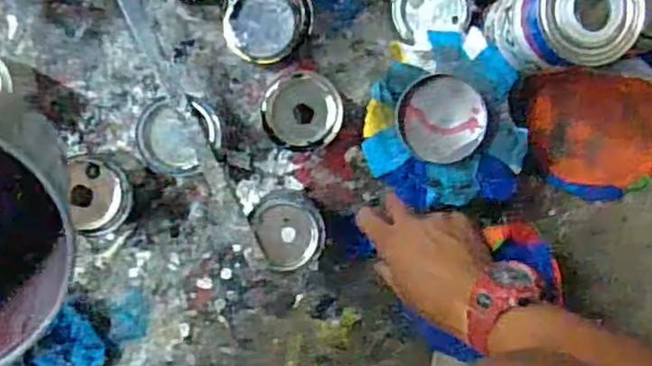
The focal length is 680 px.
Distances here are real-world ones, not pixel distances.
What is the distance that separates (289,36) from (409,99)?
0.115 meters

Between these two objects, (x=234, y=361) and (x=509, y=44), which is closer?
(x=509, y=44)

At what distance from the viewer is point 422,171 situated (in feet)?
1.900

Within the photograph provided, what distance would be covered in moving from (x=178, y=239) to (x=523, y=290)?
0.347 meters

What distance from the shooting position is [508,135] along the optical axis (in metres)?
0.589

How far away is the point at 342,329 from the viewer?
2.333 ft

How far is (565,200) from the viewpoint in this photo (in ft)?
2.320

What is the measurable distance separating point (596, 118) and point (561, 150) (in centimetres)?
4.9

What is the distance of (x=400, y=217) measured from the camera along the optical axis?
0.605m

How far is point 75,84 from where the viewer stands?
674 mm

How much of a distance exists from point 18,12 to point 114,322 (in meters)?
0.311

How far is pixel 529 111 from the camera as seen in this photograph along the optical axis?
2.269 feet

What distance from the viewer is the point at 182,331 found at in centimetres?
69.6

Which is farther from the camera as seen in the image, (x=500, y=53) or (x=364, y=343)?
(x=364, y=343)

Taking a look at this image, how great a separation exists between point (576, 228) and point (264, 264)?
0.344 metres

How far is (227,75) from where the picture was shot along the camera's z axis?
0.679 m

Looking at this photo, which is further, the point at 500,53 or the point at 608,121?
the point at 608,121

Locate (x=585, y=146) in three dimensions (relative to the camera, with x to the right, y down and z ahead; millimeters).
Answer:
(271, -38, 686)

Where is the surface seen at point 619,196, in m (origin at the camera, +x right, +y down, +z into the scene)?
(0.312, 0.015, 0.696)

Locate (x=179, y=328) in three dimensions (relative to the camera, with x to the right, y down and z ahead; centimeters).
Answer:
(-14.5, 14.5, 69.6)

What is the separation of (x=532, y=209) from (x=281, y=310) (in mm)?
285
